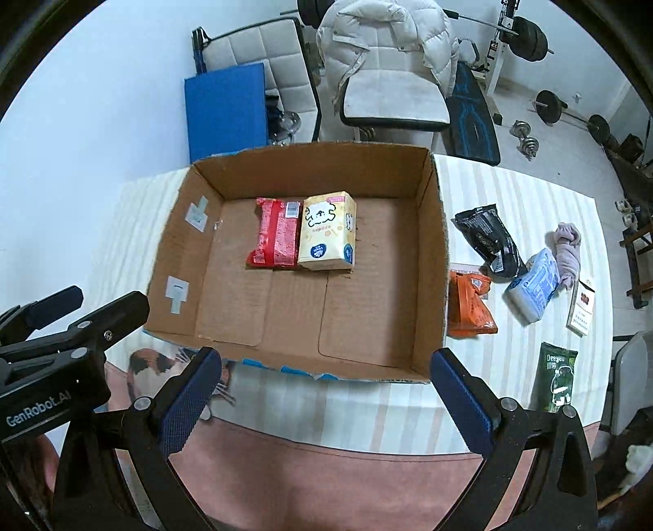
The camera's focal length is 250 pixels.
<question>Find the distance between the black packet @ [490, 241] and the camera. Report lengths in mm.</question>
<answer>292 mm</answer>
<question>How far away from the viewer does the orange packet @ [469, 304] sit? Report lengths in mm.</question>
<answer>258 mm</answer>
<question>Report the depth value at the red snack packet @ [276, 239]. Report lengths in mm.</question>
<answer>324 mm</answer>
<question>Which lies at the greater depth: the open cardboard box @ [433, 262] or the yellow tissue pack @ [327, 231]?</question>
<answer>the yellow tissue pack</answer>
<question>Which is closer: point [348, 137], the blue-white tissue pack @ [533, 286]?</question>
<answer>the blue-white tissue pack @ [533, 286]</answer>
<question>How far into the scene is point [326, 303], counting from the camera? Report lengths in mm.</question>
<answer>322 mm</answer>
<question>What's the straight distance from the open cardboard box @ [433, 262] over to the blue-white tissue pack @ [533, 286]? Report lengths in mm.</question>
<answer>173 mm</answer>
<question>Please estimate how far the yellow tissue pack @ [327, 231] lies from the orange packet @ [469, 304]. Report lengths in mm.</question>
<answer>191 mm</answer>
